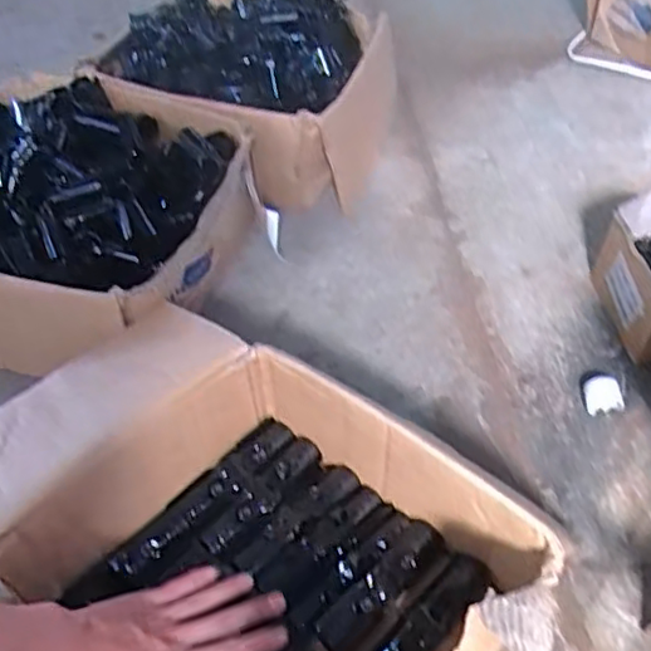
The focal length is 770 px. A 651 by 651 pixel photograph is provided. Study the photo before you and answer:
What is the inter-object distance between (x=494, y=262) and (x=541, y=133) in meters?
0.252

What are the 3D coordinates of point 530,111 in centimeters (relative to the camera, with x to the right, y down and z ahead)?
(29.3, -30.5, 108.8)

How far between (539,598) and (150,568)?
0.321 meters

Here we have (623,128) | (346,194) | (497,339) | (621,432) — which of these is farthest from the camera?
(623,128)

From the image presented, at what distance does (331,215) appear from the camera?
0.943 meters

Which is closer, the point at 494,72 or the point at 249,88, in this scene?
the point at 249,88

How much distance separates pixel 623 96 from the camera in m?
1.105

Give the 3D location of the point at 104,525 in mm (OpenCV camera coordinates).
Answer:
(-180, 164, 628)

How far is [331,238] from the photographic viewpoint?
91.9 centimetres

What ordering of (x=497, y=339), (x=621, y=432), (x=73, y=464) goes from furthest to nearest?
(x=497, y=339)
(x=621, y=432)
(x=73, y=464)

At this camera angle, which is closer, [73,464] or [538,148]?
[73,464]

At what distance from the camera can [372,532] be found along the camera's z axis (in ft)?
2.181

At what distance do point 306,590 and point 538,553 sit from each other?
19.4 centimetres

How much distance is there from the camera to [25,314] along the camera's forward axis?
771mm

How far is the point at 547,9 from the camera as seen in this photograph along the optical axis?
4.725 feet

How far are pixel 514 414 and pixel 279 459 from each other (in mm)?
246

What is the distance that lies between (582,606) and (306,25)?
833 millimetres

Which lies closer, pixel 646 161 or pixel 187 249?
pixel 187 249

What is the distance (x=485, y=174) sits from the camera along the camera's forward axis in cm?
100.5

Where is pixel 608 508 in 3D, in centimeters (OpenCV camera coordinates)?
(26.2, 16.9, 70.4)

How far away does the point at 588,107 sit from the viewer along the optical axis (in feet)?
3.588

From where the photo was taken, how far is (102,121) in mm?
874

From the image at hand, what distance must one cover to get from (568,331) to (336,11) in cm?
57.6
